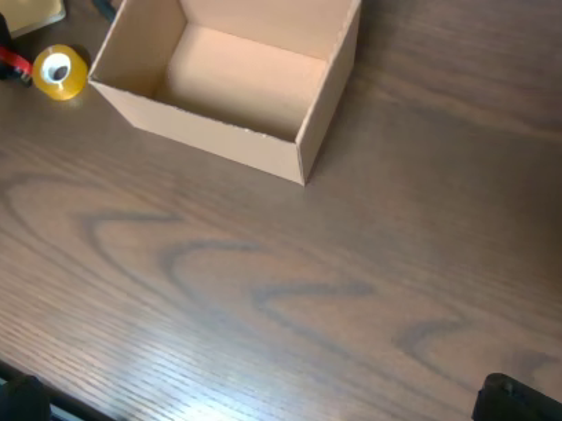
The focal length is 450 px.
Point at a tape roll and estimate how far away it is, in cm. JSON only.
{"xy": [58, 68], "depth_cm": 48.2}
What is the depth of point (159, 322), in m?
0.432
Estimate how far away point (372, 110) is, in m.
0.434
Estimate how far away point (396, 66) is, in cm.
43.8
